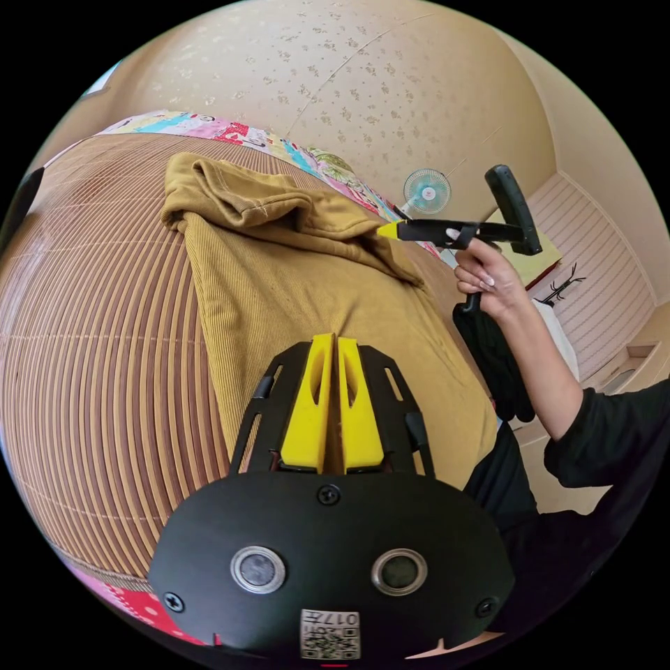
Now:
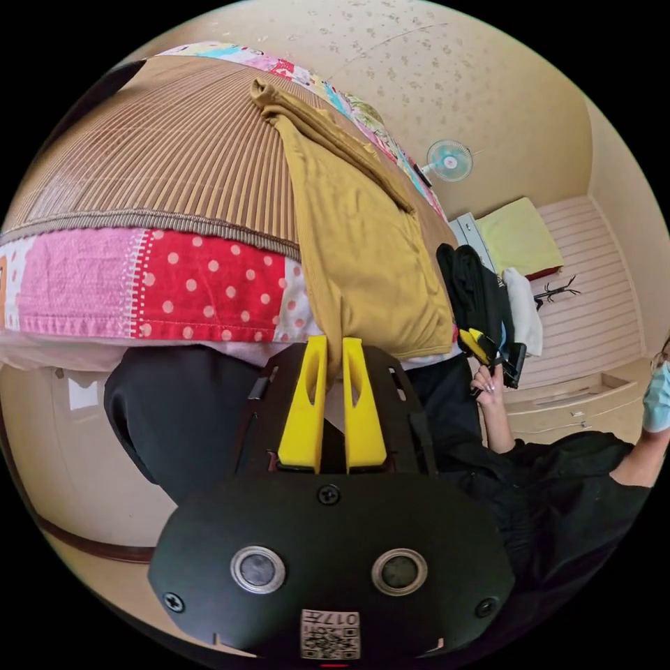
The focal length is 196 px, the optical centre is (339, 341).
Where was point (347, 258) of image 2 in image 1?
hidden
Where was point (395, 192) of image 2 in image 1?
[396, 266]
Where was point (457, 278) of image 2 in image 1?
[485, 345]
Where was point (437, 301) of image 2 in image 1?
[476, 400]
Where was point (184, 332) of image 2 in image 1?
out of view
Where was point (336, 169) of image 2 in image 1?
[311, 281]
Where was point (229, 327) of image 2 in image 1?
out of view
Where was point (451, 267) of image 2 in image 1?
[474, 331]
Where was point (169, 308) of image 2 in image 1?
out of view
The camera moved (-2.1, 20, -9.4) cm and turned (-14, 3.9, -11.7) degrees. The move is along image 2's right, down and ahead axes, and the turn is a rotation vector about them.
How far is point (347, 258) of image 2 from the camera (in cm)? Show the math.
Same point in image 1: hidden, so can't triangulate
Depth by eye ≈ 24.1 cm
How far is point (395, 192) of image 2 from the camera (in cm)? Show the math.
Same point in image 1: (396, 266)
Lens distortion: too large to triangulate
Depth by eye ≈ 47.4 cm
